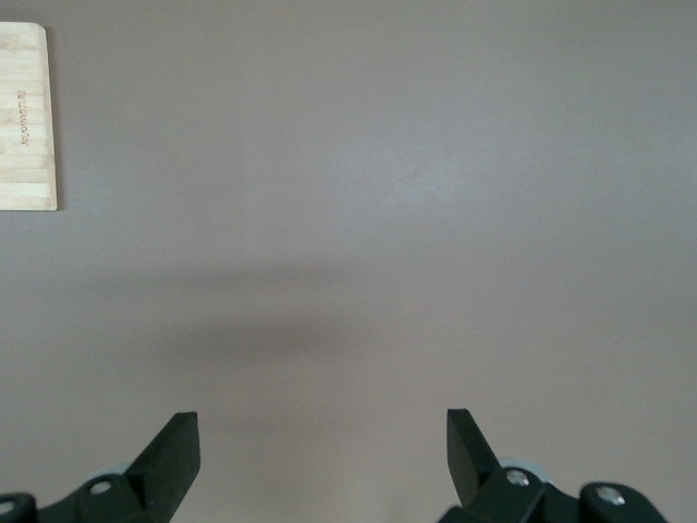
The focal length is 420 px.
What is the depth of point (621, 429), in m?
0.622
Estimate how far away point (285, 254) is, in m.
0.588
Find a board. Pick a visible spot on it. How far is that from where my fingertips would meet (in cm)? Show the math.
Where the fingertips would meet: at (323, 416), depth ≈ 16.4 cm
Board: at (27, 114), depth ≈ 54.8 cm
Ahead = object depth − fingertip depth = 54.8 − 16.4 = 38.4 cm
Right of the fingertips ≈ -41.4 cm
Down from the fingertips ≈ -25.4 cm
Distance = √(ahead² + right² + down²) = √(38.4² + (-41.4)² + (-25.4)²) = 61.9 cm
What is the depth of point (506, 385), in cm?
61.3
